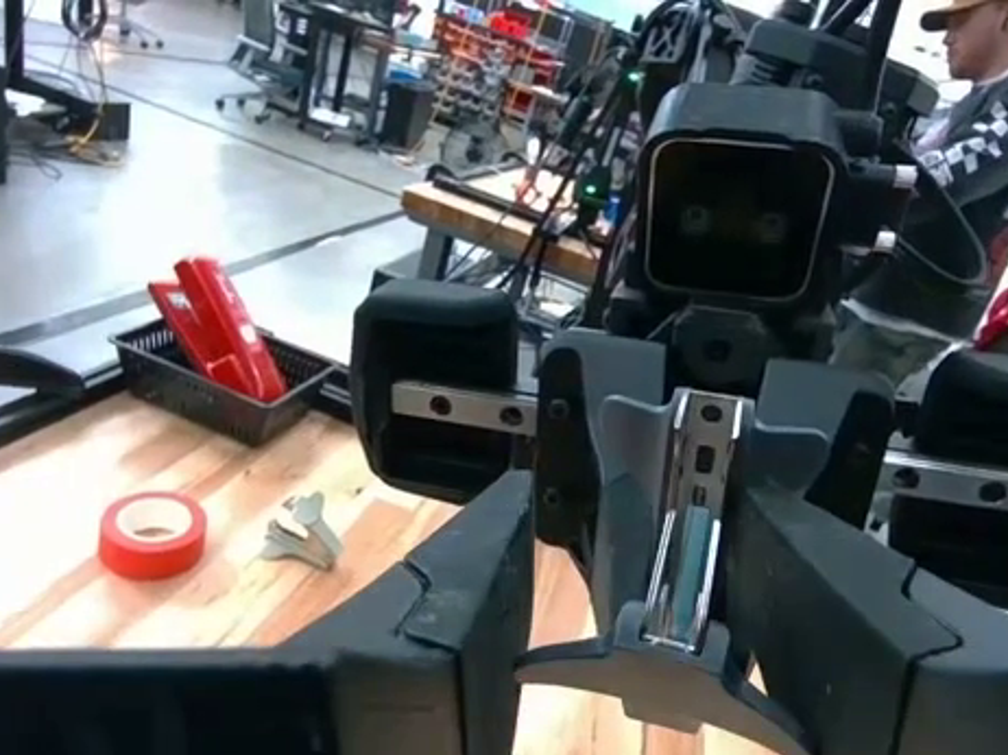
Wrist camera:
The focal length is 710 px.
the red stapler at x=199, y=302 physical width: 6.3 centimetres
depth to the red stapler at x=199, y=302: 62.0 centimetres
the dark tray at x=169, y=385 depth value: 59.9 centimetres
